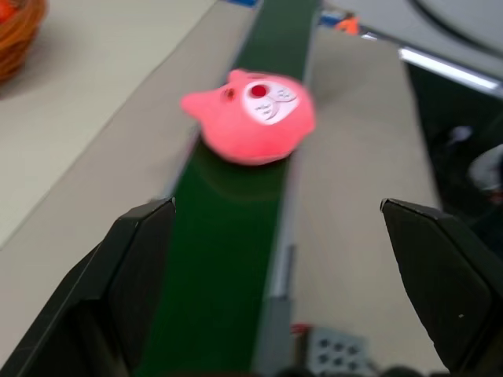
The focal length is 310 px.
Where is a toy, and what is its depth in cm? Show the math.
Location: (255, 118)
Endpoints: (205, 142), (305, 89)
Size in pixels = √((305 − 205)² + (142 − 89)²) = 113 px
True size ≈ 8.3 cm
Distance = focal length × true size ÷ size in pixels = 310 × 8.3 ÷ 113 = 22.8 cm
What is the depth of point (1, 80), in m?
0.32
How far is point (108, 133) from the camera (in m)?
0.31
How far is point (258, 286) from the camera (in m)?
0.17
